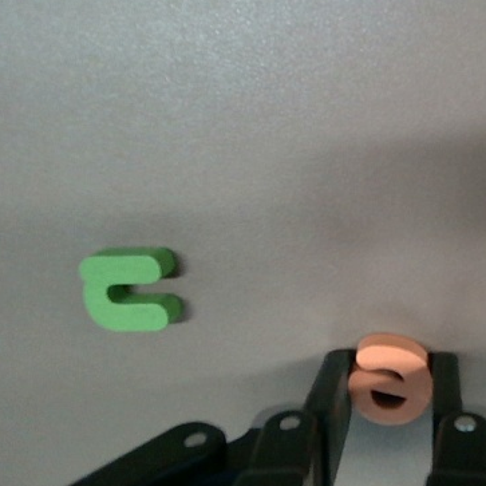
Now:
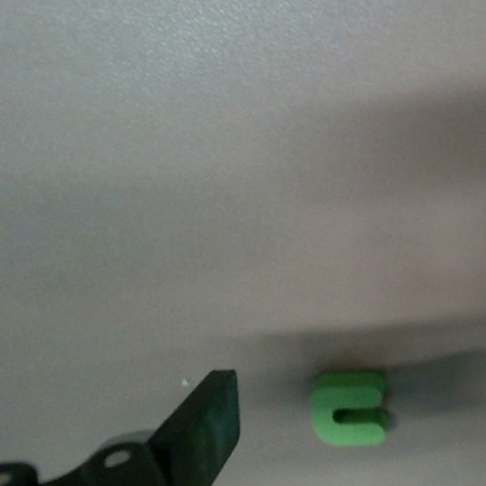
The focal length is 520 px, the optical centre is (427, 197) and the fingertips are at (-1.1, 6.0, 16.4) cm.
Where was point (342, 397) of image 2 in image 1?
[117, 270]
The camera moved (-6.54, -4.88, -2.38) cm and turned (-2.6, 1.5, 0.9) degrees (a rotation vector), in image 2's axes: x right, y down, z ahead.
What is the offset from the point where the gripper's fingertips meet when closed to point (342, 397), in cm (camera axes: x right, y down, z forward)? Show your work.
Match in image 1: (117, 270)
Lens distortion: small
With the camera's turn undone = (117, 270) rotated by (2.6, -1.5, -0.9) degrees = (101, 252)
Shift in x = 101 - 342 = -241 px
Pixels from centre = 101 - 427 = -326 px
Depth = (focal length × move right - pixels from centre × move ahead) / shift = (520 × (-6.54) - (-326) × (-2.38)) / (-241) = (-3400.8 - 775.88) / (-241) = -4176.68 / (-241) = 17.3 cm
Right of the camera = (x - centre x) × depth / focal length = (342 - 427) × 17.3 / 520 = -2.8 cm
Down from the camera = (y - centre y) × depth / focal length = (397 - 197) × 17.3 / 520 = 6.7 cm
From the fingertips = (right, down, depth) - fingertips = (-2.8, 6.7, 17.3) - (-1.1, 6.0, 16.4) = (-1.7, 0.7, 0.9) cm
Between the fingers? maybe
